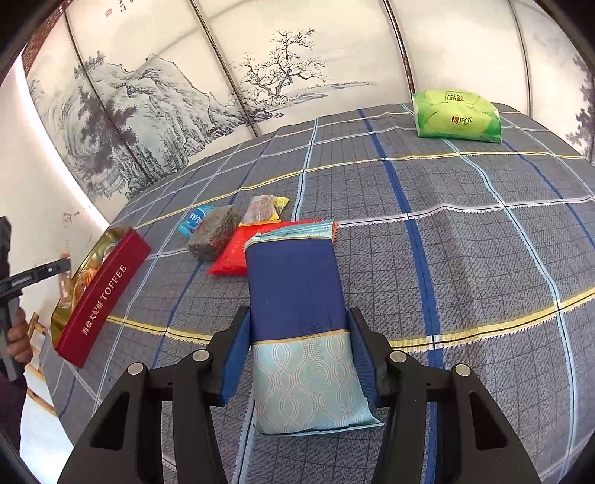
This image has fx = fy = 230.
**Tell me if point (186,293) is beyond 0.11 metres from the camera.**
yes

